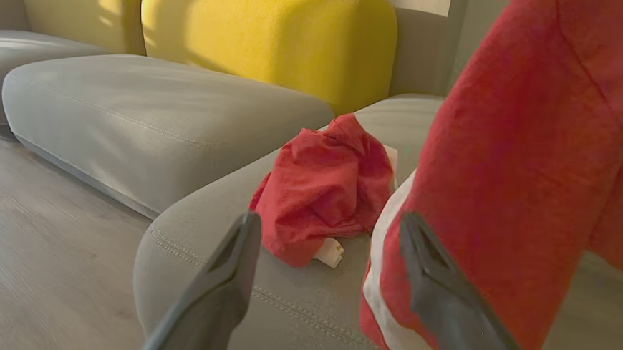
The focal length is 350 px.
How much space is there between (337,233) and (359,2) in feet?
2.913

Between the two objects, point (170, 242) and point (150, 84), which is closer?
point (170, 242)

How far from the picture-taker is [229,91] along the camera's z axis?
1.038 m

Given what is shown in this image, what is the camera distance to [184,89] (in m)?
1.024

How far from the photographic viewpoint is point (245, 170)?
0.635 metres

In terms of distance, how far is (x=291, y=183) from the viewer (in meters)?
0.399

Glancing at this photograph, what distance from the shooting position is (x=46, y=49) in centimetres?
153.3

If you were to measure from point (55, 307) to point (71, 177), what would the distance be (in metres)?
0.674

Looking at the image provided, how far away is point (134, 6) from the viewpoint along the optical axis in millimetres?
1645

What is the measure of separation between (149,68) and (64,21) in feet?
3.811

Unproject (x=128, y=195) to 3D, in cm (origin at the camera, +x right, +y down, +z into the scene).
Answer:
(-50.4, 5.8, 100.6)

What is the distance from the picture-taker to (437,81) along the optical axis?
1261 millimetres

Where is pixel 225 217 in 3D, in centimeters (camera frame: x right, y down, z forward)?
(-11.8, 5.9, 49.5)

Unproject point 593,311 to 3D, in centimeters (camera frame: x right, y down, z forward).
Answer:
(71.1, 34.7, 81.4)

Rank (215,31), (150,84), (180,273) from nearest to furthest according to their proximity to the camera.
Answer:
(180,273)
(150,84)
(215,31)

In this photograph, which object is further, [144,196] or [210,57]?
[210,57]

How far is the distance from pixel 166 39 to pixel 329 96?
2.771 feet

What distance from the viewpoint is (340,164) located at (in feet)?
1.380

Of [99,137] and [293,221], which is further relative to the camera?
[99,137]

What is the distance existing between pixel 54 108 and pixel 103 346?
2.470ft

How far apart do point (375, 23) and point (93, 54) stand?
1246 mm

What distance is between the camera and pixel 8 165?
4.463 ft

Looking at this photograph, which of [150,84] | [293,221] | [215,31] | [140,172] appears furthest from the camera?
[215,31]
